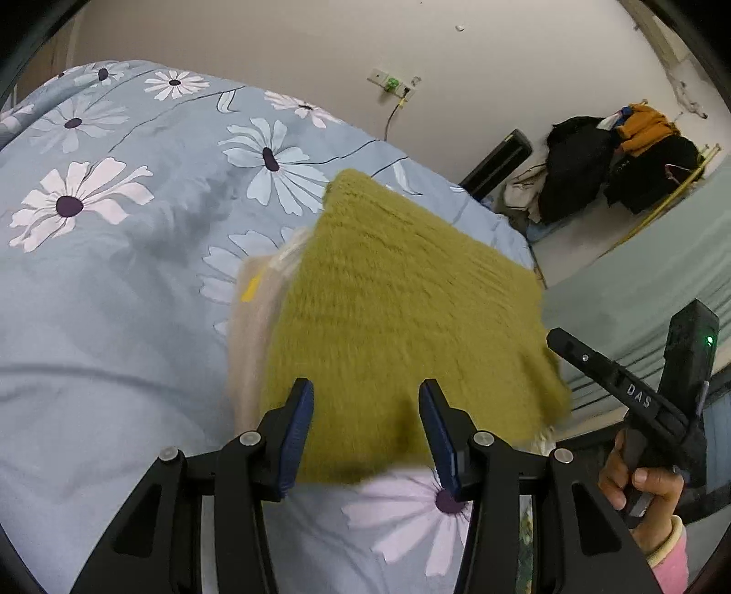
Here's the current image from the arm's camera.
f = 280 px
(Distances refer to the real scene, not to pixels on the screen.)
Q1. From pixel 190,448, how far is pixel 276,98? Use a full sentence.
A1. In the real scene, pixel 190,448 and pixel 276,98 are separated by 58.2cm, point to point.

Q2. Of pixel 276,98 and pixel 561,261, which has the smaller depth? Use a full sentence.
A2. Between pixel 276,98 and pixel 561,261, the one that comes first in depth is pixel 276,98.

Q3. How far do you reckon pixel 216,358 is from pixel 151,214? Use a full sentence.
A3. The straight-line distance between pixel 216,358 and pixel 151,214 is 14.1cm.

Q4. From where this photo was taken, how far away is pixel 474,196? Use a full sentence.
A4. Looking through the camera, pixel 474,196 is about 139.9cm away.

Q5. Pixel 216,358 vs pixel 150,456: is the first one nearer the camera? True or false?
A5. False

Q6. Which is farther out, pixel 190,448 or pixel 151,214? Use a full sentence.
A6. For pixel 190,448 versus pixel 151,214, the deeper object is pixel 151,214.

